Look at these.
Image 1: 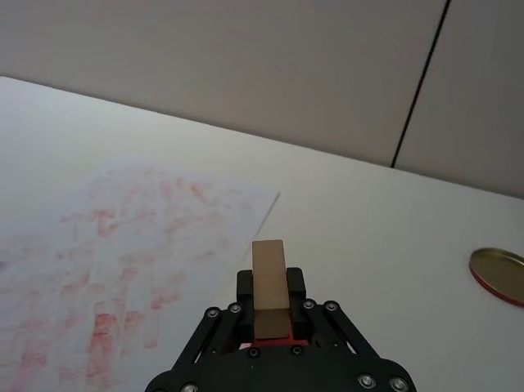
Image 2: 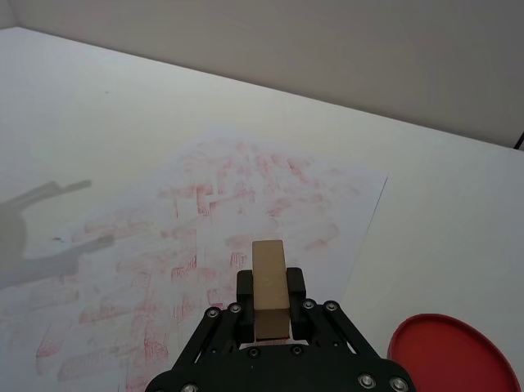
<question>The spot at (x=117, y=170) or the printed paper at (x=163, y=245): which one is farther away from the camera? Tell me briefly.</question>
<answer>the spot at (x=117, y=170)</answer>
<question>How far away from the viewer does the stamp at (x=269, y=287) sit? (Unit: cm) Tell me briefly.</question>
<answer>Somewhere near 16.4 cm.</answer>
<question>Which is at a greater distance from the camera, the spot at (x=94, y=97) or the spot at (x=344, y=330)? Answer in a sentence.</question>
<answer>It's the spot at (x=94, y=97).</answer>
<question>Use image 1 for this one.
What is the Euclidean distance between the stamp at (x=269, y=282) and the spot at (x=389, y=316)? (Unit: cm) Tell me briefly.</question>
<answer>approx 13.3 cm</answer>
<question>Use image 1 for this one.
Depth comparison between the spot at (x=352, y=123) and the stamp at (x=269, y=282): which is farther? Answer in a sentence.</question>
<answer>I'd go with the spot at (x=352, y=123).</answer>
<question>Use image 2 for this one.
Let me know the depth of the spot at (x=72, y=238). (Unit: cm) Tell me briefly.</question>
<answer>Close to 24.6 cm.</answer>
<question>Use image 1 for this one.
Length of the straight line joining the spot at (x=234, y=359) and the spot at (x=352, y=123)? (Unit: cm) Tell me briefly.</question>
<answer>Around 36.7 cm.</answer>
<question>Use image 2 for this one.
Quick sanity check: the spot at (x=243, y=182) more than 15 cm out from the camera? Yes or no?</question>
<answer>yes</answer>
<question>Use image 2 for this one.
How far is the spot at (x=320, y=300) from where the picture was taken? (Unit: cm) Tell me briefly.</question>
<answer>About 21.6 cm.</answer>
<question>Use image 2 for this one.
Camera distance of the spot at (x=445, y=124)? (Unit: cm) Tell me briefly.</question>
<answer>Depth: 38.2 cm.</answer>
